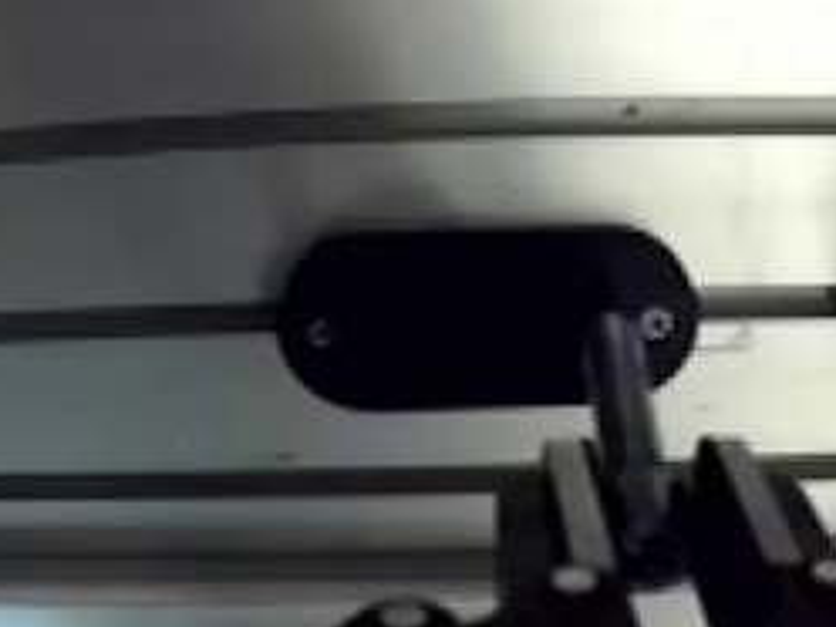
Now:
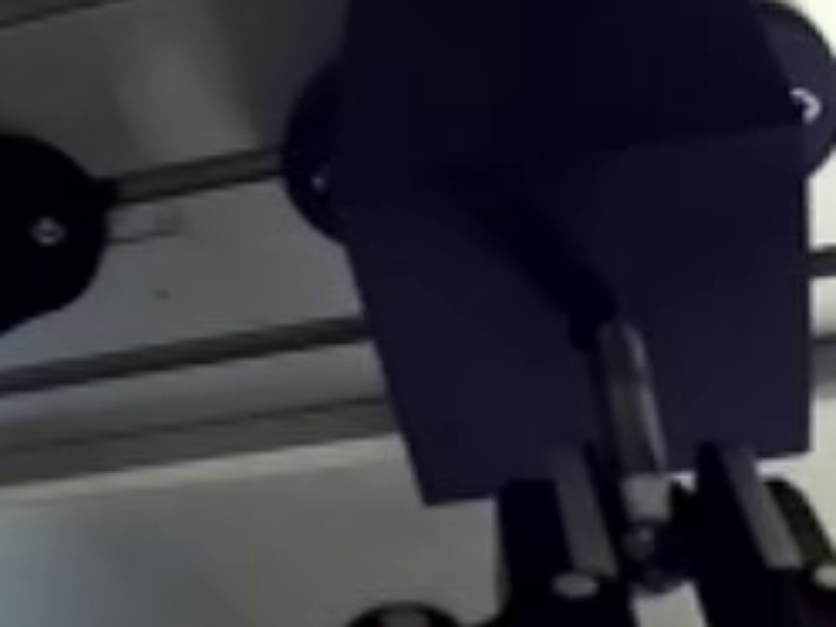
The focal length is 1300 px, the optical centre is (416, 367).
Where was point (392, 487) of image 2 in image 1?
hidden
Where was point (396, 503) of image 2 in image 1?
out of view
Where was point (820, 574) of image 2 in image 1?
on the gripper
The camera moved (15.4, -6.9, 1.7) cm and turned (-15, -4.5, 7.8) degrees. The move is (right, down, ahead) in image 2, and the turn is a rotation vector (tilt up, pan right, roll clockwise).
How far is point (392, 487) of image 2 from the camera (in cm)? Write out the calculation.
Same point in image 1: hidden, so can't triangulate
Depth by eye ~ 33.7 cm
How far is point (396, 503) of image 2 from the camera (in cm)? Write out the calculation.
Same point in image 1: out of view, so can't triangulate
Depth by eye ~ 34.1 cm
